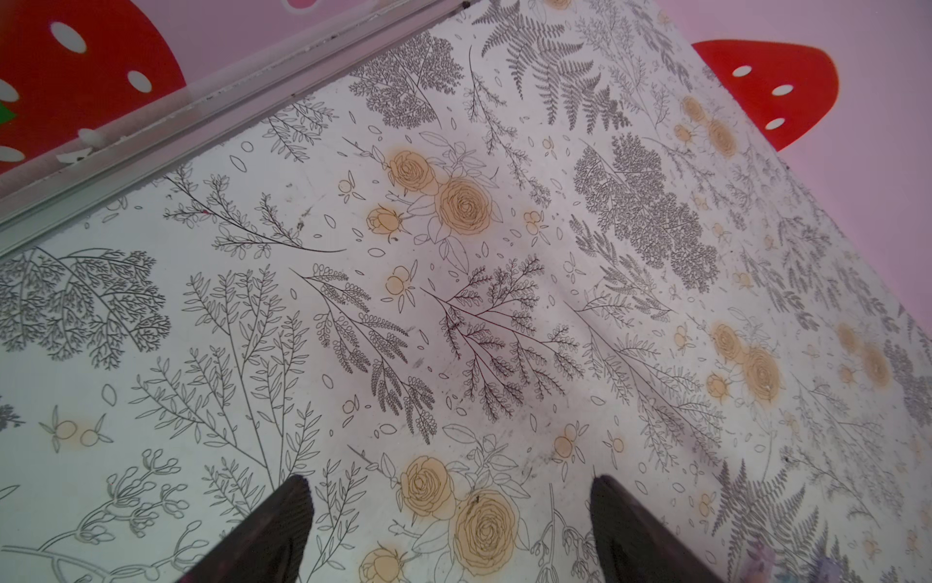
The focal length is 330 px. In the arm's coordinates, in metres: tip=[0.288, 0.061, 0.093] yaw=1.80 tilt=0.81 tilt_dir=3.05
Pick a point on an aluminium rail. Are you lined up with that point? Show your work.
Aluminium rail: pixel (151, 130)
Spot straight below the gripper: (403, 449)
Gap right in the image ~ -0.164 m
Gap up in the image ~ 0.179 m
Image right, in the arm's axes = (cos(yaw), sin(yaw)) = (cos(1.80), sin(1.80)) = (-0.227, 0.974)
Image up, in the arm's axes = (-sin(yaw), cos(yaw)) = (-0.974, -0.227)
Move = gap right * image right + gap up * image up = -0.164 * (-0.227, 0.974) + 0.179 * (-0.974, -0.227) = (-0.137, -0.200) m
Target = tip + move = (0.288, 0.061) + (-0.137, -0.200) = (0.151, -0.139) m
Distance to move = sqrt((-0.137)**2 + (-0.200)**2) = 0.242 m
Lined up (within 0.02 m)? 0.242 >= 0.02, so no
